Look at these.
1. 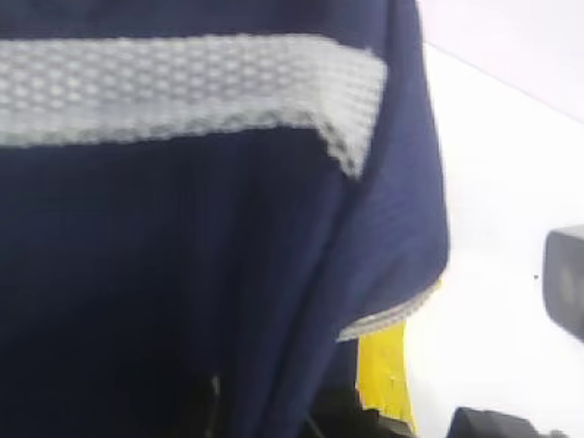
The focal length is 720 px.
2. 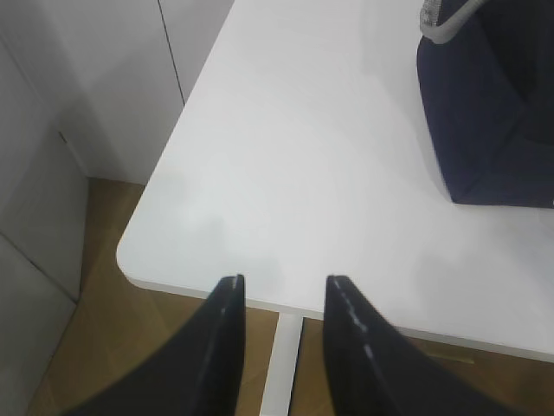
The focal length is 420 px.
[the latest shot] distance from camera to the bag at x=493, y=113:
31.0 centimeters.
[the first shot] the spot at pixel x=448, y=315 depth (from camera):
53.9 centimeters.
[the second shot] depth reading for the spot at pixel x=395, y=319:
30.6 centimeters.
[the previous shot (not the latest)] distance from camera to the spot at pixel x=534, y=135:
66.5 centimeters.
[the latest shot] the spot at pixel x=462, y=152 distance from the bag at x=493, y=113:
4.7 centimeters.
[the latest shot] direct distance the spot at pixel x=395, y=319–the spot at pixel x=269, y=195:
14.4 centimeters.
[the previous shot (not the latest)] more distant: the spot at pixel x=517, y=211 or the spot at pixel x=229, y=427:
The spot at pixel x=517, y=211.
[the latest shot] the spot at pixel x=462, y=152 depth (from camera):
35.1 centimeters.
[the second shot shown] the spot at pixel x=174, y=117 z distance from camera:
100.2 centimeters.
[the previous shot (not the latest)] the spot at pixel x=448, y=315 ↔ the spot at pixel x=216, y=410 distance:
45.8 centimeters.
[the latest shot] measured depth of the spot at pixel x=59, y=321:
103.0 centimeters.
